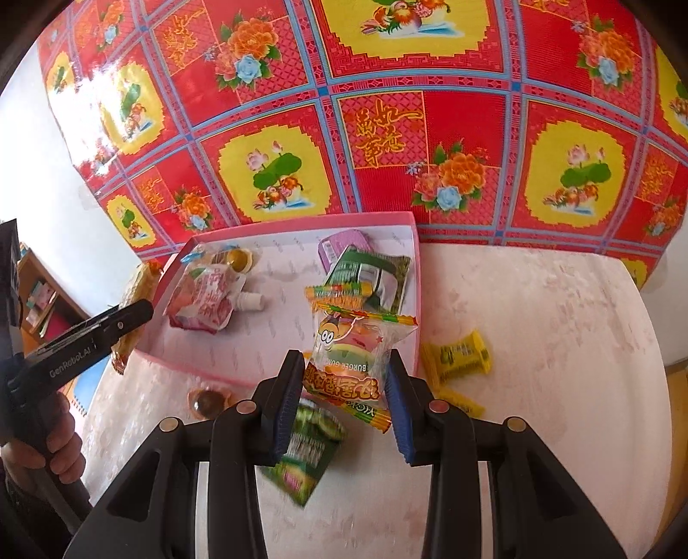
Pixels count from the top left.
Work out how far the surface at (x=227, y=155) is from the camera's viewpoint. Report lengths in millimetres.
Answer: 219 millimetres
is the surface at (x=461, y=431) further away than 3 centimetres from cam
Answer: yes
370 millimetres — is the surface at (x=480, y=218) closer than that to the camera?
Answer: yes
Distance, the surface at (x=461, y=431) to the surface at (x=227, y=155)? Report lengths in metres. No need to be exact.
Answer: 0.28 metres
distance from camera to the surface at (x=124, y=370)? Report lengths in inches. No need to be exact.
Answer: 9 inches
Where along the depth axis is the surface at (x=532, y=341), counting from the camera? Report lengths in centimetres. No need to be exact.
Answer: 16 centimetres
